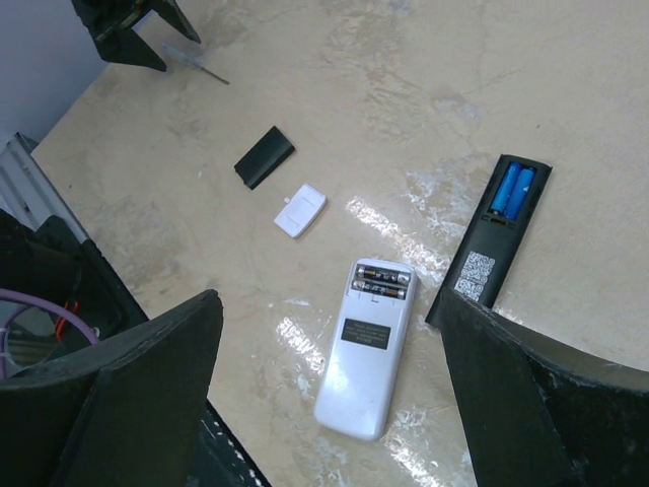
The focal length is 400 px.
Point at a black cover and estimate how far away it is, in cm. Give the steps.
Position in the image: (271, 151)
Opposite edges: (241, 178), (285, 137)
Apparent span = √((285 - 241)² + (178 - 137)²) = 60 px
Physical span ≈ 6.1 cm
Depth = focal length × physical span / apparent span = 400 × 6.1 / 60 = 40.7 cm
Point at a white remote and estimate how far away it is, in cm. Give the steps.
Position in the image: (352, 403)
Opposite edges: (345, 433), (385, 261)
Apparent span = √((385 - 345)² + (433 - 261)²) = 177 px
Physical span ≈ 13.2 cm
Depth = focal length × physical span / apparent span = 400 × 13.2 / 177 = 29.8 cm
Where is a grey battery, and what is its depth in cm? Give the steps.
Position in the image: (363, 271)
Opposite edges: (356, 270), (410, 280)
Apparent span = √((410 - 356)² + (280 - 270)²) = 55 px
Physical span ≈ 4.4 cm
Depth = focal length × physical span / apparent span = 400 × 4.4 / 55 = 32.0 cm
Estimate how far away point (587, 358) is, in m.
0.086
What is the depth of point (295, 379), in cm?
33.0
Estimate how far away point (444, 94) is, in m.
0.364
